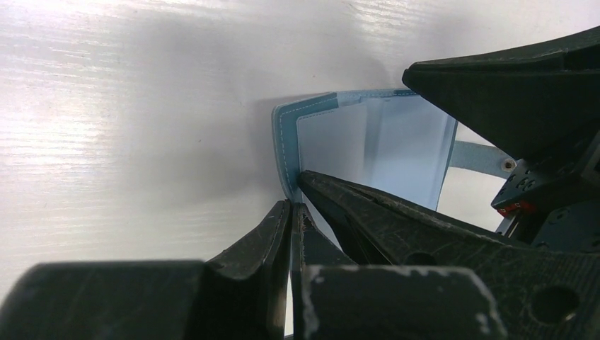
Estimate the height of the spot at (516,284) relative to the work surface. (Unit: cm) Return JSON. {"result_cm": 13.6}
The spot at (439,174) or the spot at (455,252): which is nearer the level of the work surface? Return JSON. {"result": "spot at (439,174)"}
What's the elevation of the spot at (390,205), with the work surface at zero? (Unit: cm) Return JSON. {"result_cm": 8.7}
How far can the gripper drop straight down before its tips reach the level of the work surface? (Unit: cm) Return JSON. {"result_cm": 4.3}
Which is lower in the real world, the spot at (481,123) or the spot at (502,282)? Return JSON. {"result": "spot at (481,123)"}
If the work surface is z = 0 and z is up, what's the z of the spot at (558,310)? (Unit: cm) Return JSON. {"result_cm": 14.5}
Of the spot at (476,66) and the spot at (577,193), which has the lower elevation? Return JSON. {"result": "spot at (476,66)"}
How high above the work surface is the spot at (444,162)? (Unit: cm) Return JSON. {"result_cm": 0.0}
